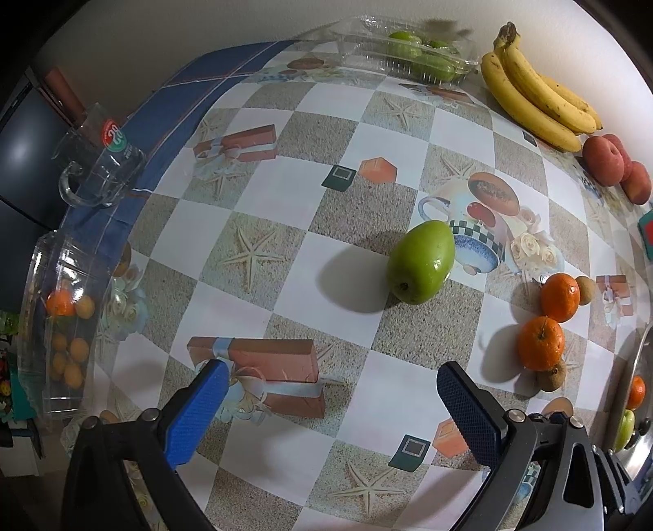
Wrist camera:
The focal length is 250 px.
If I'm looking through this camera, how far away is the oranges located at (541, 343)? I need it in m. -> 0.113 m
Compare the depth of the green mango located at (421, 262) and the spot at (142, 360); which is closer to the camera? -> the green mango located at (421, 262)
The spot at (118, 320) is how far from the camera? I need it in m. -> 0.167 m
Estimate the camera's range to the spot at (377, 137). I need it in m. -> 0.190 m
Has the spot at (475, 398) got more than 0.15 m of space between it and the camera? Reply YES or NO. -> NO
Find the depth of the spot at (236, 238). I need it in m. -> 0.176 m
I want to know how far the spot at (339, 386) is from the camera. I need it in m. -> 0.145 m
Depth estimate for the spot at (187, 354), please. I need it in m. -> 0.156 m
